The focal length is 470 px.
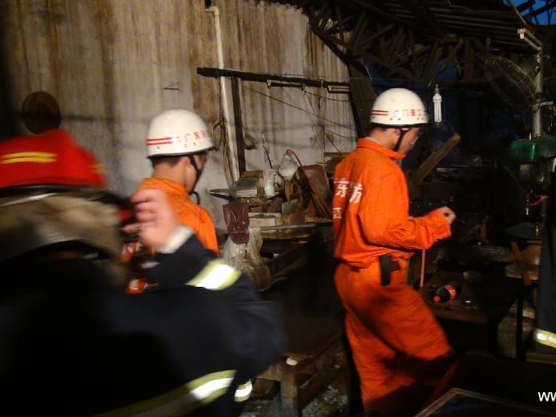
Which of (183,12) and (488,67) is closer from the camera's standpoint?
(488,67)

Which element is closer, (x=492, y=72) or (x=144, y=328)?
(x=144, y=328)

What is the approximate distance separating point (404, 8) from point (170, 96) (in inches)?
224

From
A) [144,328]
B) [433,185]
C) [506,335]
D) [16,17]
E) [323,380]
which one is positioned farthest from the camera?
[433,185]

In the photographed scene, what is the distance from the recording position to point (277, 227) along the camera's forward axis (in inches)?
255

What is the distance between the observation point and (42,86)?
19.1 feet

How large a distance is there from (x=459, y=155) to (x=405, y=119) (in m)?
13.1

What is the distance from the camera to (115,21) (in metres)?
6.86

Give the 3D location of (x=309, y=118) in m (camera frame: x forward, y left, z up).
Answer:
(11.25, -0.75, 2.16)

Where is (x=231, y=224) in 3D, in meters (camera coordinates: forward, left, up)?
(5.47, 0.54, -0.19)

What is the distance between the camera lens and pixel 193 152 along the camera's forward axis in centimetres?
292

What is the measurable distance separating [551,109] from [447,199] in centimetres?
229

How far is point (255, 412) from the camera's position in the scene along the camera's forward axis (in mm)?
3617

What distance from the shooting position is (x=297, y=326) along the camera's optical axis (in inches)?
135

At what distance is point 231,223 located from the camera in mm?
5479

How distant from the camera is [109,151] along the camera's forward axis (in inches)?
266

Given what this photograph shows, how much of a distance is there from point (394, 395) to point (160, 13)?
672cm

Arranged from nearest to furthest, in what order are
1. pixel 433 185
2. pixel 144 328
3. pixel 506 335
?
pixel 144 328
pixel 506 335
pixel 433 185

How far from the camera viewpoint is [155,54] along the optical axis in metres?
7.47

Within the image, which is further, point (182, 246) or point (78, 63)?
point (78, 63)

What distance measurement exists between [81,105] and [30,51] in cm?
88

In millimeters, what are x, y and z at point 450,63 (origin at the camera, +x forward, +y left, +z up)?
(11755, -4357, 3676)

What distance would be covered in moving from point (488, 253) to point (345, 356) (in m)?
2.70
